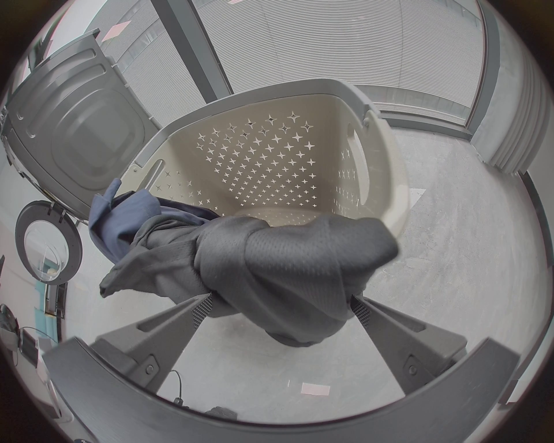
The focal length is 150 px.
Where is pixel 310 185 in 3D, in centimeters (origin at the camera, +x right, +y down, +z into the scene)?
(8.1, -8.8, 35.9)

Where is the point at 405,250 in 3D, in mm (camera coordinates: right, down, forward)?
(354, 81, 334)

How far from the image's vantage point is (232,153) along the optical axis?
1.028 feet

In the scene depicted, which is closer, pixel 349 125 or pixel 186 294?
pixel 186 294

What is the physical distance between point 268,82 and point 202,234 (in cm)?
83.4

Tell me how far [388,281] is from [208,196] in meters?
0.54

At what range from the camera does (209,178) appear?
1.252ft

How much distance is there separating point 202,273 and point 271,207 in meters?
0.42

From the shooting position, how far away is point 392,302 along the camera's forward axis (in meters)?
0.29

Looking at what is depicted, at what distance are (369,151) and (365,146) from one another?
0.043 feet

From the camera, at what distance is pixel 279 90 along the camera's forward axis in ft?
0.61

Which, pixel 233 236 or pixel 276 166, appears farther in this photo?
pixel 276 166

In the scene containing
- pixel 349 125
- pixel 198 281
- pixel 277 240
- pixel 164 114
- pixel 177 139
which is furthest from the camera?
pixel 164 114

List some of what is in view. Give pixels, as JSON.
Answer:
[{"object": "black garment", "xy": [289, 266]}]

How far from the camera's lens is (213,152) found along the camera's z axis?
314mm

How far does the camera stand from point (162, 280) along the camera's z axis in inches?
3.47

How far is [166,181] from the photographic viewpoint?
28.1 centimetres

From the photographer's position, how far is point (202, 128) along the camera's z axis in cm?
26.1
